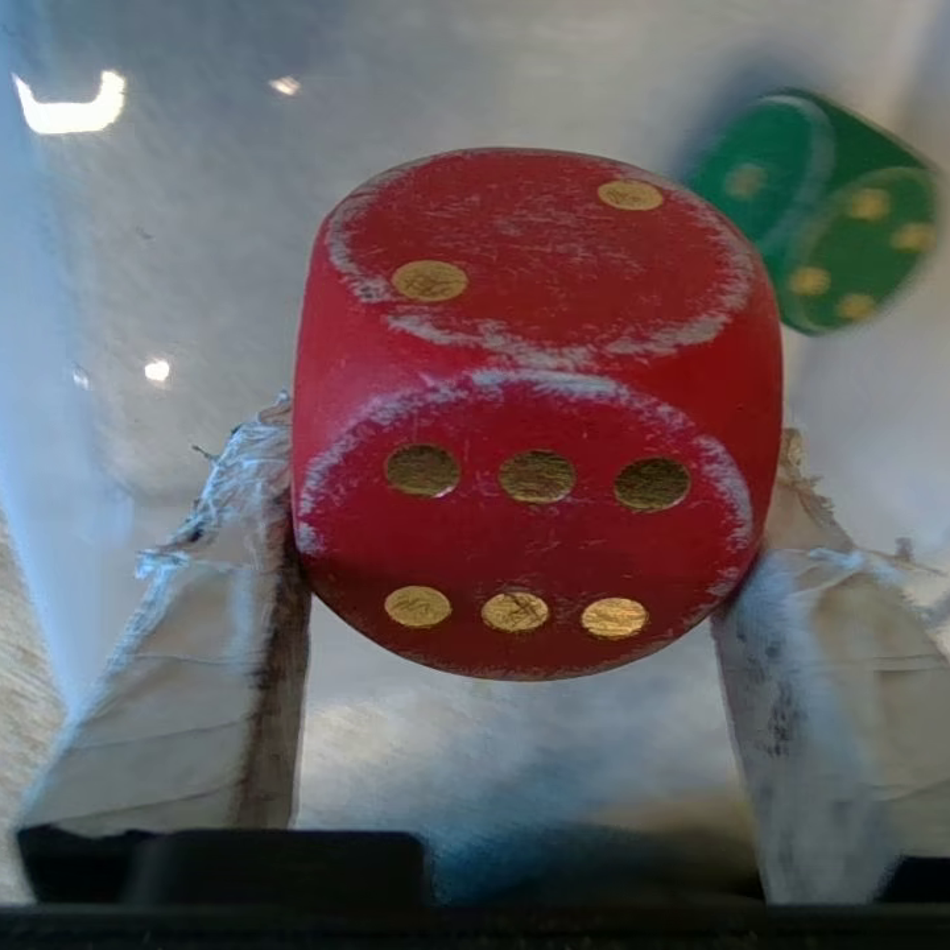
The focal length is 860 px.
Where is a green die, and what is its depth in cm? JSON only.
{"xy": [814, 180], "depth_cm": 20.3}
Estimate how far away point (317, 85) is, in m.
0.194
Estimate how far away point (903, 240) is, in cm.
21.6
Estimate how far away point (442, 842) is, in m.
0.437
